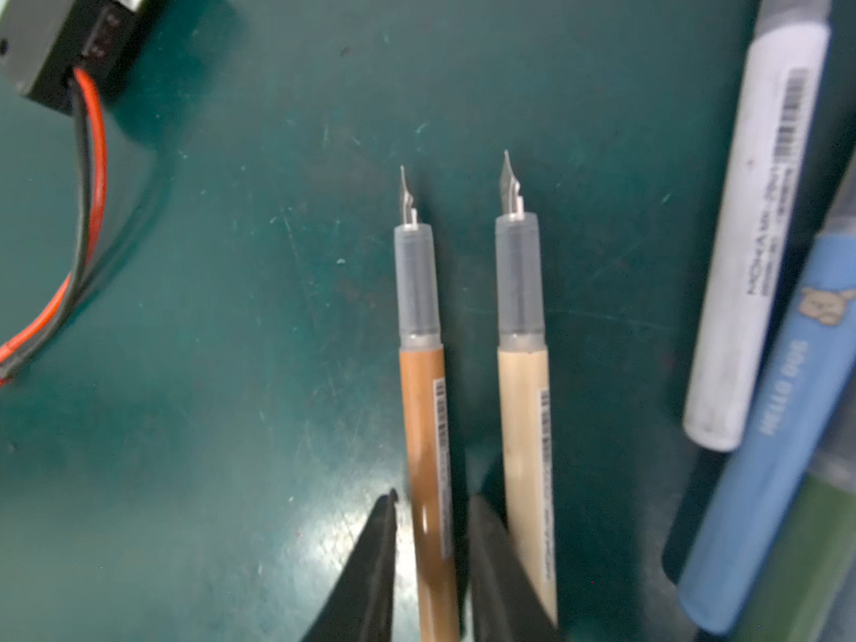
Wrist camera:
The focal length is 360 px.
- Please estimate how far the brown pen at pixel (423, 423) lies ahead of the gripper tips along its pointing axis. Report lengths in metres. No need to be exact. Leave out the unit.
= 0.01
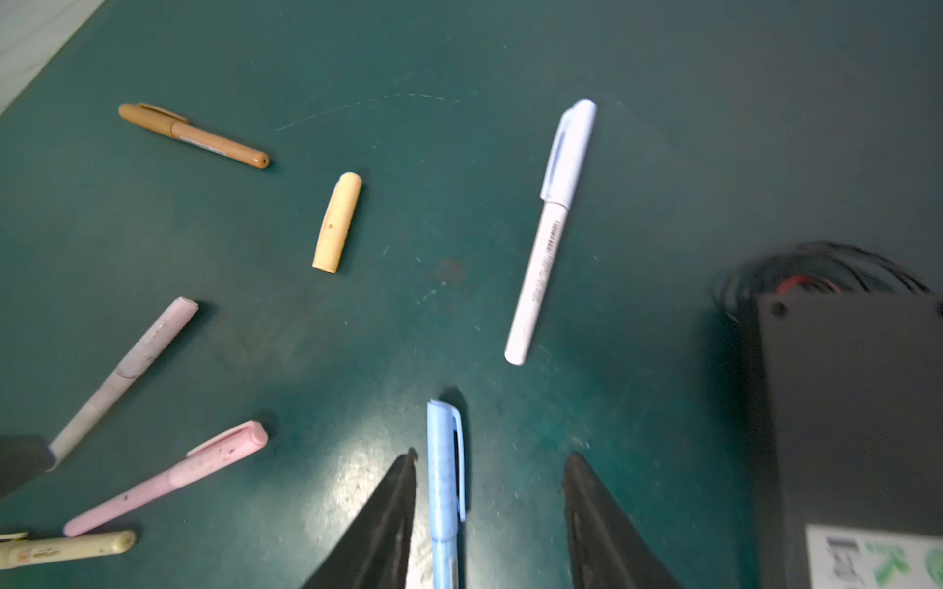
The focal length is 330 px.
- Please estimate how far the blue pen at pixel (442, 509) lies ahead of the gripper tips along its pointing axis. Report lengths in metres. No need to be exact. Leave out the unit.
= 0.03
